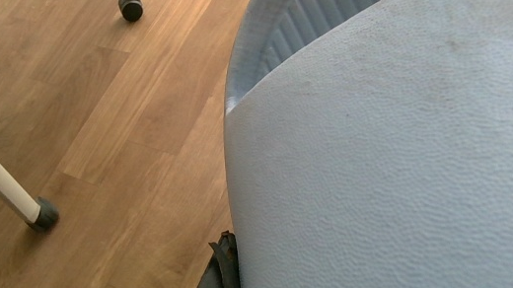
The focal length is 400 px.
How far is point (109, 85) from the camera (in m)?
0.840
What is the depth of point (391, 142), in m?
0.062
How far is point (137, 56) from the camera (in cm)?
86.8
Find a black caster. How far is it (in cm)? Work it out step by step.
Pixel: (48, 214)
Endpoints: (40, 231), (49, 202)
Size in pixels = sqrt((49 - 40)^2 + (231 - 202)^2) = 30 px
Actual size: about 5.3 cm
Distance from the camera = focal length * actual size / size in pixels = 400 * 5.3 / 30 = 70.7 cm
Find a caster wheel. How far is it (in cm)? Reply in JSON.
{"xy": [130, 7], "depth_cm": 92.6}
